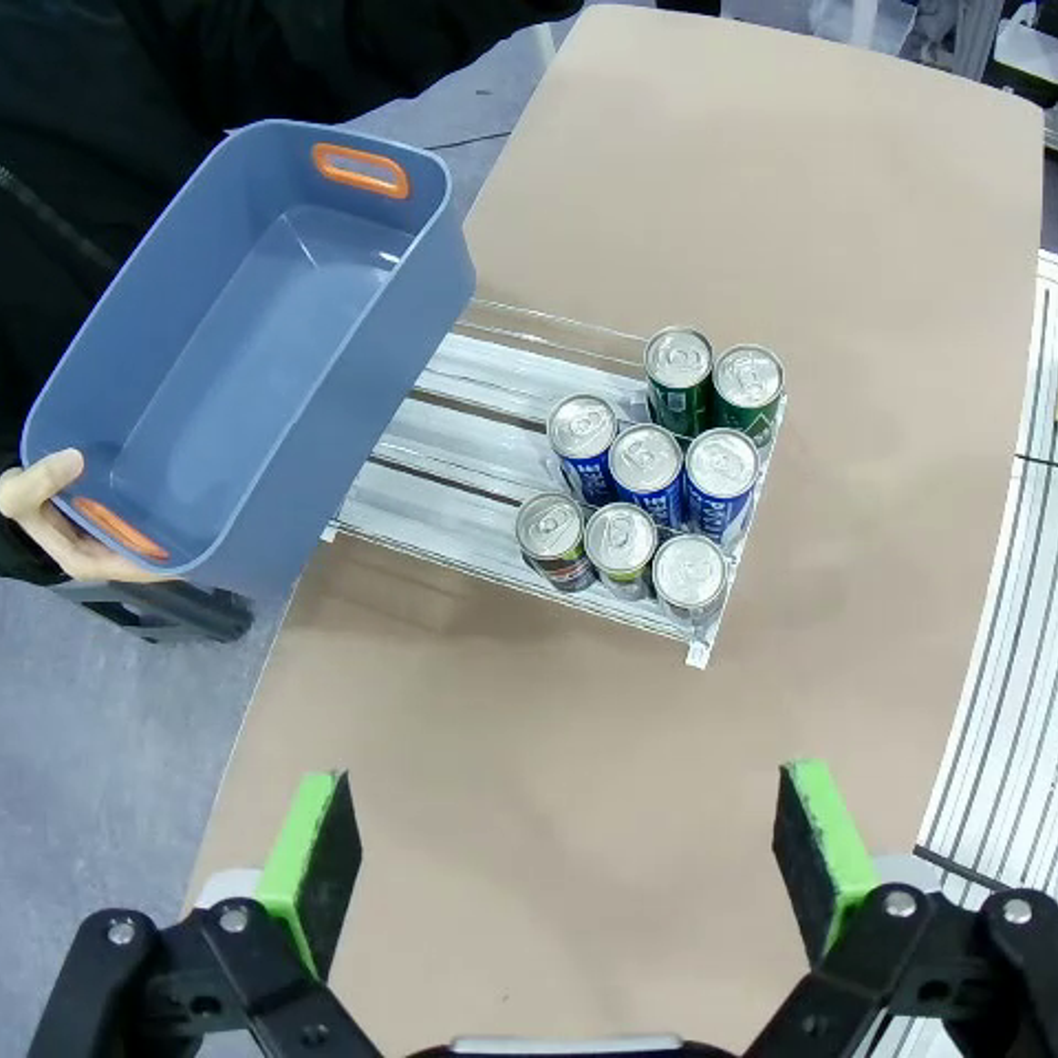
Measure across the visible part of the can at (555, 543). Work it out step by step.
Actual span ≈ 4.4 cm
Edges: (521, 550), (582, 538)
Apparent span = √((582 − 521)² + (550 − 538)²) = 62 px
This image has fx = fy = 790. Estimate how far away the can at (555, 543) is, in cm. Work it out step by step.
Distance = focal length × actual span ÷ apparent span = 790 × 4.4 ÷ 62 = 56.1 cm
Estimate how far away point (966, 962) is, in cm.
9.2
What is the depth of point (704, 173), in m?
0.771
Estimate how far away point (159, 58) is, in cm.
53.0
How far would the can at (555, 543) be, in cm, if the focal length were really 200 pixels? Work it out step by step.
Distance = focal length × actual span ÷ apparent span = 200 × 4.4 ÷ 62 = 14.2 cm
